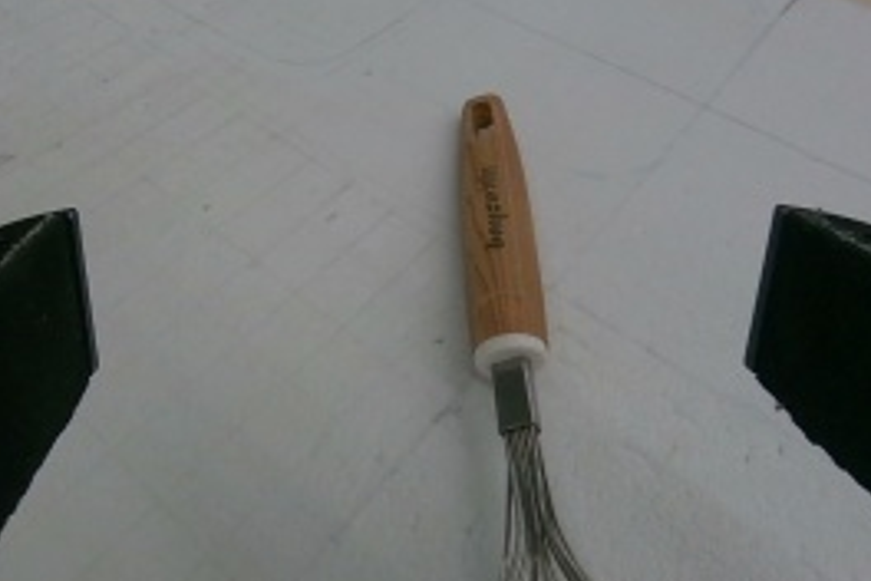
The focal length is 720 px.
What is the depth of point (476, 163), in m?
0.247
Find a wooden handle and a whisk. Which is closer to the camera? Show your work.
Wooden handle: pixel (506, 311), depth ≈ 19.8 cm
Whisk: pixel (549, 566), depth ≈ 16.6 cm
Compare the depths: 16.6 < 19.8
Closer: whisk
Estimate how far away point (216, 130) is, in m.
0.277
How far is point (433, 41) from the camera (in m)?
0.319
